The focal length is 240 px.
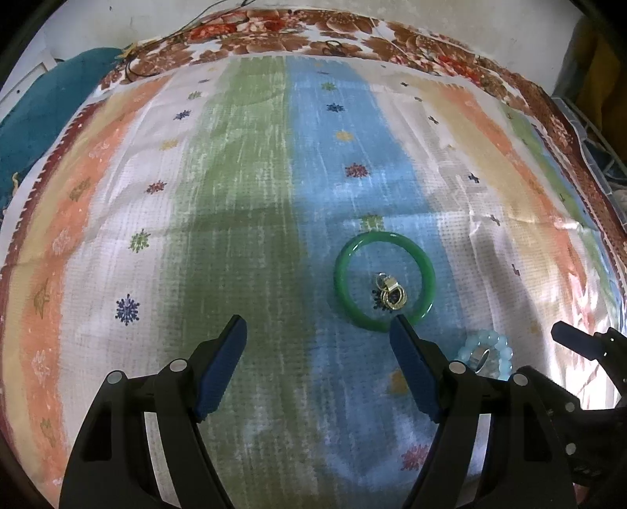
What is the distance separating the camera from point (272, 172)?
0.646 feet

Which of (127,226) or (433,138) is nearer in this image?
(127,226)

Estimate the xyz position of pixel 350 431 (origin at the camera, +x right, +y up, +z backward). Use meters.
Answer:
(0.020, -0.104, -0.117)

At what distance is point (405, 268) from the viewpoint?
0.168m

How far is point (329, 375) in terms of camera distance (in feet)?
0.438

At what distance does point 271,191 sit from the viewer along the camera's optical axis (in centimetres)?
18.8

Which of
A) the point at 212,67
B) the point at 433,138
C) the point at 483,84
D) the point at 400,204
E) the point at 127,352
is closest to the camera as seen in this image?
the point at 127,352

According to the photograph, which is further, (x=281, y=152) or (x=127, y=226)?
(x=281, y=152)

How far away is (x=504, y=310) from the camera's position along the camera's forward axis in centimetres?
15.6

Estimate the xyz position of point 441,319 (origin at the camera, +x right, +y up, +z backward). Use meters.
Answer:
(0.089, -0.044, -0.153)

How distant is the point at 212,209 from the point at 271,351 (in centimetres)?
11.7

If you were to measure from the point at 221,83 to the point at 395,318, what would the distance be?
1.236 ft

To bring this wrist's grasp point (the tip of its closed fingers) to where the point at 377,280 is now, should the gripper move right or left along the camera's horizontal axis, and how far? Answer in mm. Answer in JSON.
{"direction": "right", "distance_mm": 42}

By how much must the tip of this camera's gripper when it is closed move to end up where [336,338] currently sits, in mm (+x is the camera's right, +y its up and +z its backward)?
(12, -15, -14)

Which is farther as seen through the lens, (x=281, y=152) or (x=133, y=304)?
(x=281, y=152)

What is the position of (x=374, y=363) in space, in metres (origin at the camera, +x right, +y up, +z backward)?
(0.036, -0.066, -0.139)

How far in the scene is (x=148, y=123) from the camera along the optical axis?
21.9cm

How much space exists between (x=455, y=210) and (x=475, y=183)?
0.221ft

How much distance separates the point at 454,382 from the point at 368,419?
82 millimetres

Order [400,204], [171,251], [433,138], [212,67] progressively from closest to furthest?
[171,251] < [400,204] < [433,138] < [212,67]

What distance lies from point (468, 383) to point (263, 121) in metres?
0.276

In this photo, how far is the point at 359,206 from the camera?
0.189m

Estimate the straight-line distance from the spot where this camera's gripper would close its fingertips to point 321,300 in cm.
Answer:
2.6

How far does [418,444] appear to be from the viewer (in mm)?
112

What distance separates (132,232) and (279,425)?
0.183 m

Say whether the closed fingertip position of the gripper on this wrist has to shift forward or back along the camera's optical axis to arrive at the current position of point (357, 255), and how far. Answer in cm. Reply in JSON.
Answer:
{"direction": "forward", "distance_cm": 3.9}

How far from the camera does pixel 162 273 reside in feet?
0.484
